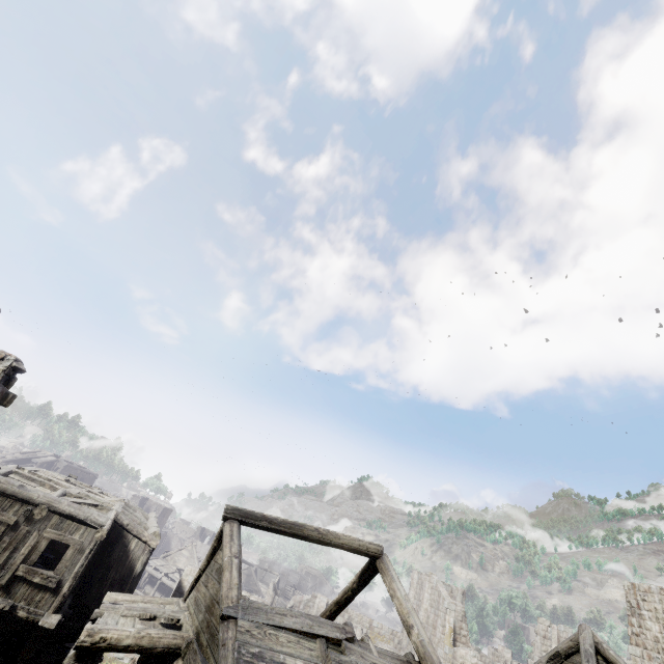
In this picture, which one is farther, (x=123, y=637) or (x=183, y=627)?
(x=183, y=627)

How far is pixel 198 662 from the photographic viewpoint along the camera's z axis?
21.4 ft

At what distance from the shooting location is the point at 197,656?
684 centimetres

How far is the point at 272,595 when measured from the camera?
118ft

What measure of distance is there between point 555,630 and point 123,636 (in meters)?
37.3

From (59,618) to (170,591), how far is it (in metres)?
38.9

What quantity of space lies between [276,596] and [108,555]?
96.9 ft

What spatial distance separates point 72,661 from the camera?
283 inches

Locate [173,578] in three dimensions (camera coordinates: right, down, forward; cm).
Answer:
(-1930, 3006, 4050)

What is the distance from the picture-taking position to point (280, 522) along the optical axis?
9812mm

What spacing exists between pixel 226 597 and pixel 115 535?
1155 centimetres

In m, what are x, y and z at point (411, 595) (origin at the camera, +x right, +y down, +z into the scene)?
(8.94, 29.63, 37.41)

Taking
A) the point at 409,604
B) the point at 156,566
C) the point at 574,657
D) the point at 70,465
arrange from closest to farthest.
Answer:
the point at 409,604
the point at 574,657
the point at 156,566
the point at 70,465

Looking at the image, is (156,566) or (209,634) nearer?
(209,634)

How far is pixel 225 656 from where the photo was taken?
5633 mm

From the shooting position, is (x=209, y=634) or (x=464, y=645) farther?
(x=464, y=645)

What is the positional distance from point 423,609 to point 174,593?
2490cm

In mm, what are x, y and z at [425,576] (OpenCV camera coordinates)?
(10181, 26494, 36000)

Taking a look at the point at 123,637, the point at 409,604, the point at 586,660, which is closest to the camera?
the point at 123,637

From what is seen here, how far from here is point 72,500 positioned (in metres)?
14.0

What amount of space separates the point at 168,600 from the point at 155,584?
4226 centimetres

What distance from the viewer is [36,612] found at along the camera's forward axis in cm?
1126

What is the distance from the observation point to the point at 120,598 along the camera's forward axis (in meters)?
11.0
